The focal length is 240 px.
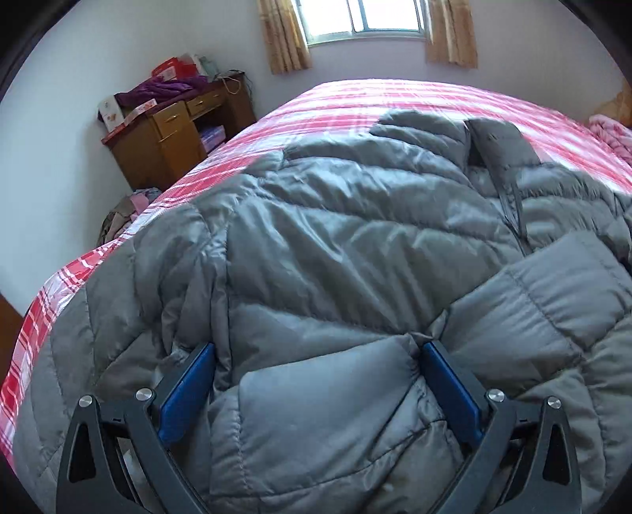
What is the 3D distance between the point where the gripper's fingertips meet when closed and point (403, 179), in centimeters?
11.4

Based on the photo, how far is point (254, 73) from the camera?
1.51m

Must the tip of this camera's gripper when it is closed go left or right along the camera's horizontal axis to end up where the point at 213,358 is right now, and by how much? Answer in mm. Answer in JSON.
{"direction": "left", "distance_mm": 46}

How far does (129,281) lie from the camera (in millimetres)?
116

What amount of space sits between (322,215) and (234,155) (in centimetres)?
29.4

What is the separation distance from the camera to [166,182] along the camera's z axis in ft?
4.00

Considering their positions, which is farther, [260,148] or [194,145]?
[194,145]

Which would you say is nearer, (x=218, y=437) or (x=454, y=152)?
(x=218, y=437)

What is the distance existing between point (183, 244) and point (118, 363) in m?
0.08

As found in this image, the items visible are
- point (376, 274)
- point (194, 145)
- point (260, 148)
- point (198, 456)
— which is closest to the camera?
point (198, 456)

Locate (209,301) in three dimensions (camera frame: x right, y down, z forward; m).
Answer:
(-0.049, 0.013, 0.101)

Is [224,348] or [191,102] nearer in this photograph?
[224,348]

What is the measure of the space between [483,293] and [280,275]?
9.2 centimetres

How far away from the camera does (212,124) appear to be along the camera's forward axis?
1.52 metres

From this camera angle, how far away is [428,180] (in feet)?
0.49

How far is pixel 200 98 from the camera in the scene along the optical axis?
1.18 meters

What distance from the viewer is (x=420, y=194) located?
0.448 feet

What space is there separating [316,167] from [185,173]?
4.807 feet

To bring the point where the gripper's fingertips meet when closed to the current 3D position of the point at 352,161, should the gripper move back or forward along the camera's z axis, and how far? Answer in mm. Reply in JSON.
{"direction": "forward", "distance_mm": 38}

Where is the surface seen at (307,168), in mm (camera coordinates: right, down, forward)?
(-8, -72, 158)

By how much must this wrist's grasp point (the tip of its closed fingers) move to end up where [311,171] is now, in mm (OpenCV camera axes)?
(-5, -102, 21)

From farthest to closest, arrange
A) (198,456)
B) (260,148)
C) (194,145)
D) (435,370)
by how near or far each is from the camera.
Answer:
(194,145)
(260,148)
(435,370)
(198,456)

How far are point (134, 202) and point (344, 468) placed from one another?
62.95 inches

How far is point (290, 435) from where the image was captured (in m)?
0.07

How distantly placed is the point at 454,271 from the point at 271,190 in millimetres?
114

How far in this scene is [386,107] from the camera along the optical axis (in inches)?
16.24

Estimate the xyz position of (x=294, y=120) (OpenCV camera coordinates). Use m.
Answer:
(-0.047, -0.297, 0.409)
